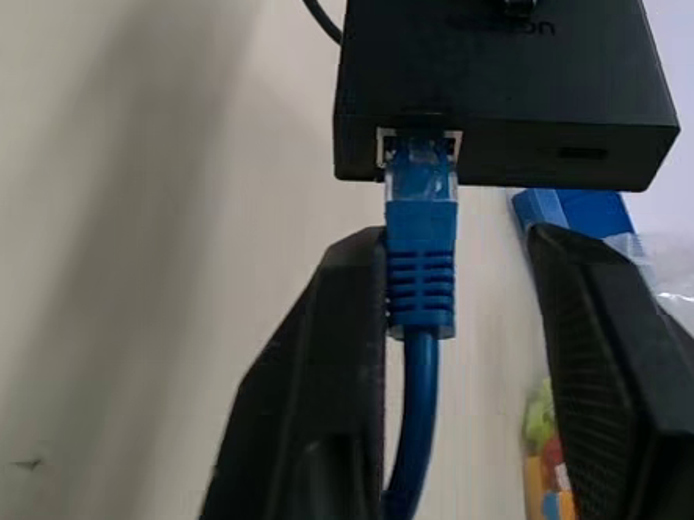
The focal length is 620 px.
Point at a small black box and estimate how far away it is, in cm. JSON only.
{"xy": [553, 96], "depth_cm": 10.8}
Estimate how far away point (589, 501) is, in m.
0.07
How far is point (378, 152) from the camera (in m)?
0.10
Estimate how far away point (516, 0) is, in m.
0.12
